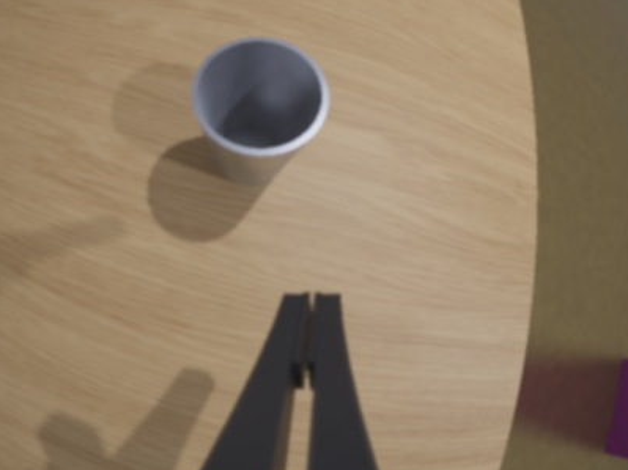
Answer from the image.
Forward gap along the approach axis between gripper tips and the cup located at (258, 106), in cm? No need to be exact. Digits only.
14
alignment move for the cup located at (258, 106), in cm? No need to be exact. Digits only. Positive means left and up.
[5, 6]
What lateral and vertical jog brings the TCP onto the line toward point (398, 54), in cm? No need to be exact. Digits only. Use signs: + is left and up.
[-6, 10]
